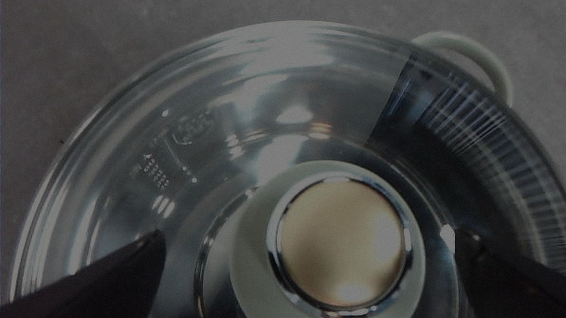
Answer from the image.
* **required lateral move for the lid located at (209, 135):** left
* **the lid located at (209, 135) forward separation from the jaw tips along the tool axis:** 10.4 centimetres
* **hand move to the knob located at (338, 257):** 0.9 centimetres right, 0.3 centimetres down and 0.4 centimetres back
